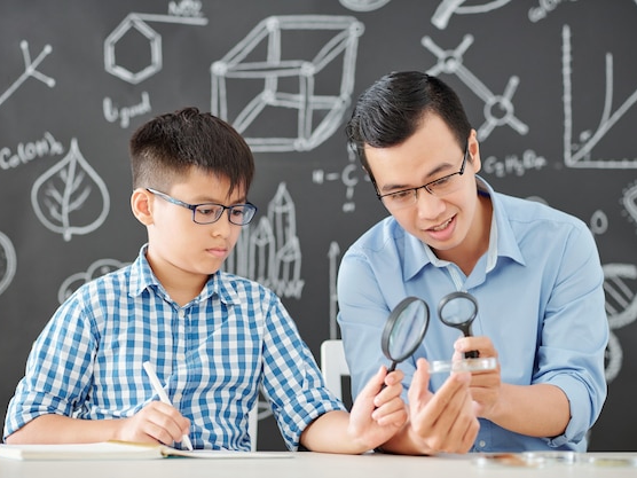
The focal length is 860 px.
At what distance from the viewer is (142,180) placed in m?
2.14

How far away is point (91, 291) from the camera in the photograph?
1969 millimetres

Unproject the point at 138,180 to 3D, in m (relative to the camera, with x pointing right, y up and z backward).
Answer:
(-0.46, 0.15, -2.18)

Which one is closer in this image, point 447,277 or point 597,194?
point 447,277

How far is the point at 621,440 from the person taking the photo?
3228 millimetres

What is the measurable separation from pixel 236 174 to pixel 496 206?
25.4 inches

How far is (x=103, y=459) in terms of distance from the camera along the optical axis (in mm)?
1475

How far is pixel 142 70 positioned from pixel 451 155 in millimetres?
1830

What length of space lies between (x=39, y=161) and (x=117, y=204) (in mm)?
360

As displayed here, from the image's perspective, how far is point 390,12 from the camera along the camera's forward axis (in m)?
3.42

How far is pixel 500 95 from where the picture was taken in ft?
11.1

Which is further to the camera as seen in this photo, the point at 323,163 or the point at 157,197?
the point at 323,163

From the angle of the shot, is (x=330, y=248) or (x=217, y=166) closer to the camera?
(x=217, y=166)

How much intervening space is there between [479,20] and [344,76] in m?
0.58

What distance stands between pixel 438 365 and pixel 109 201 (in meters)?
2.16

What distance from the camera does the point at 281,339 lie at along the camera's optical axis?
2.08m

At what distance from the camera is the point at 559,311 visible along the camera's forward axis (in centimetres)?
203

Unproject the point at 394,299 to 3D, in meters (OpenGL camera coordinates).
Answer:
(0.18, -0.15, -2.08)

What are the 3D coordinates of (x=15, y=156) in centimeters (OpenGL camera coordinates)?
(-119, 32, -336)

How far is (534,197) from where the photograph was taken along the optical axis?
3.35 m

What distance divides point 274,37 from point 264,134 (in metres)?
0.40
